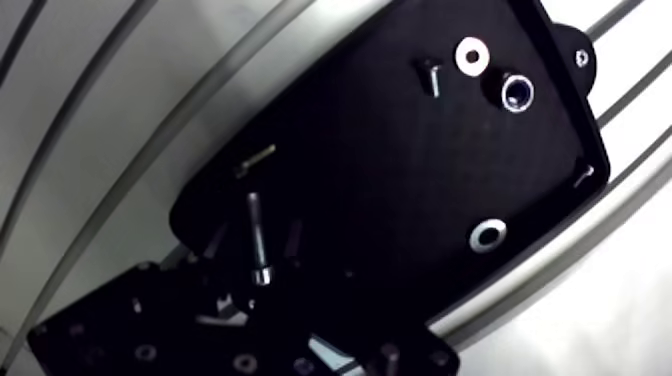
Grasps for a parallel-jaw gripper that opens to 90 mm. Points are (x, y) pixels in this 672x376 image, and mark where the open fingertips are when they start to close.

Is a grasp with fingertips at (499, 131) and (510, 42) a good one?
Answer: Yes

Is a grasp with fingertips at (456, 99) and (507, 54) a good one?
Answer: No

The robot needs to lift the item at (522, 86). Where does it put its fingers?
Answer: [[488, 126], [522, 50]]

